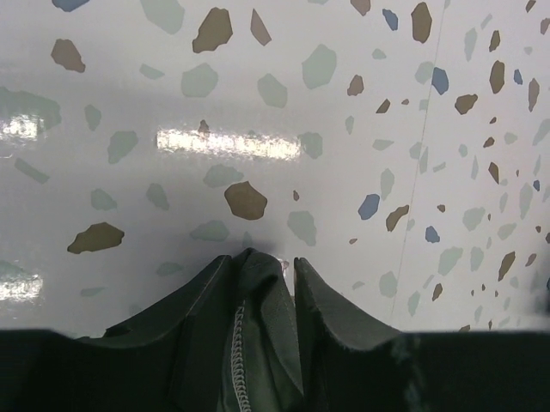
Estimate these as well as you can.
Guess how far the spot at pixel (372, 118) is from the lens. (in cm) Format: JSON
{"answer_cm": 17.1}
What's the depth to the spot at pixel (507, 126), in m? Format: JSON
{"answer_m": 0.218}
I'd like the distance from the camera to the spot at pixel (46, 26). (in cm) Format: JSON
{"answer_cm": 10.8}
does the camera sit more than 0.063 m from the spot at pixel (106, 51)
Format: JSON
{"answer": true}
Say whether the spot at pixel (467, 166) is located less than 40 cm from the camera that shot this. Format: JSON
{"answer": true}
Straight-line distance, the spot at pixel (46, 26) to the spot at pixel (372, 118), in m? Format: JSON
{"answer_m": 0.139}
